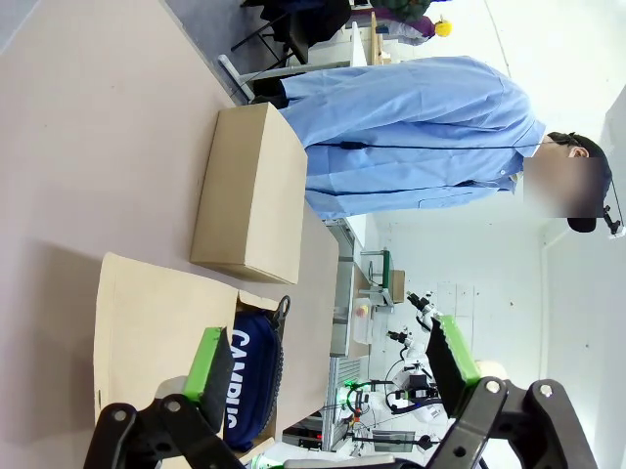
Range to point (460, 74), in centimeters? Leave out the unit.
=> 68.3
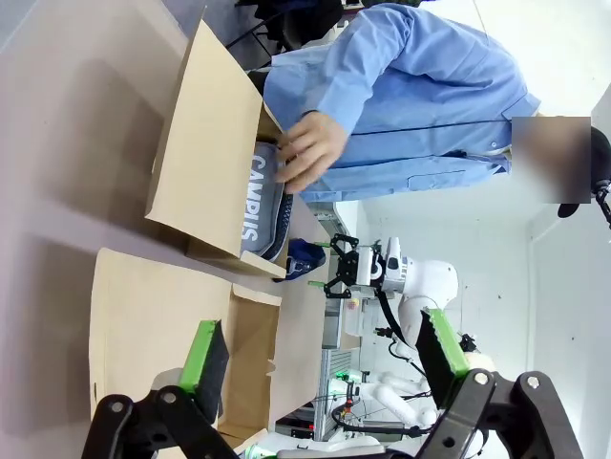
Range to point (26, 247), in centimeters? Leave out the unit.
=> 23.2
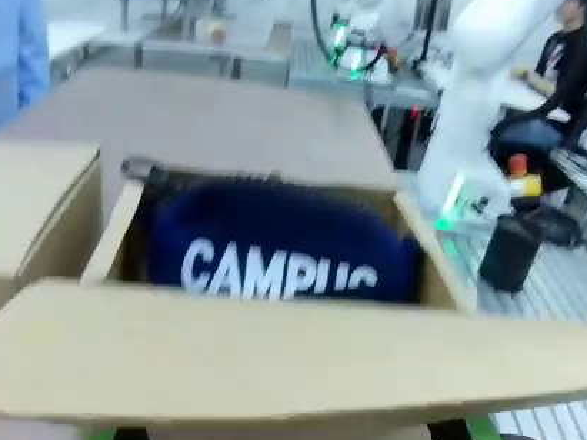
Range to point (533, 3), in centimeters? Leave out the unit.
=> 74.6
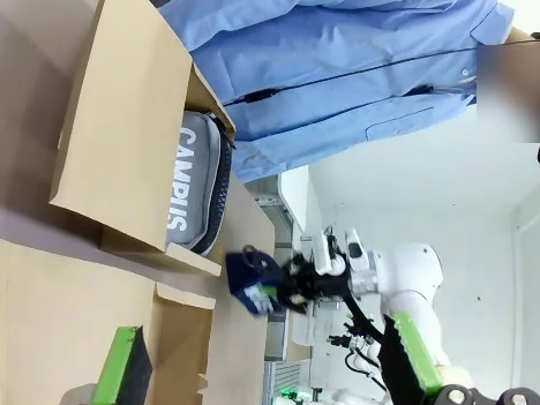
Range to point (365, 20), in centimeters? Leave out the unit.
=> 65.0
